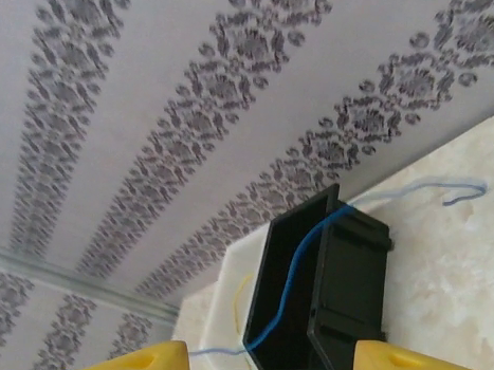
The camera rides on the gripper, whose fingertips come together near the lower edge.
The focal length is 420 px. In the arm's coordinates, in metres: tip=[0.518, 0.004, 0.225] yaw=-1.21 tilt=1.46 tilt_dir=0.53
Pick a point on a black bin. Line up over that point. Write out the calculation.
Black bin: at (335, 300)
Where the gripper would land: right of the image
Offset right in the image: about -0.127 m
Offset up in the image: about 0.172 m
Image right, in the arm's axes = (cos(yaw), sin(yaw)) = (cos(-1.21), sin(-1.21)) = (0.353, -0.936)
Image up, in the arm's axes = (-sin(yaw), cos(yaw)) = (0.936, 0.353)
Move = offset right * image right + offset up * image up = -0.127 * (0.353, -0.936) + 0.172 * (0.936, 0.353) = (0.116, 0.180) m
Goal = tip + move = (0.518, 0.004) + (0.116, 0.180) = (0.634, 0.184) m
Length of the move = sqrt(0.116^2 + 0.180^2) = 0.214 m
Already lined up (within 0.02 m)? 0.214 >= 0.02, so no
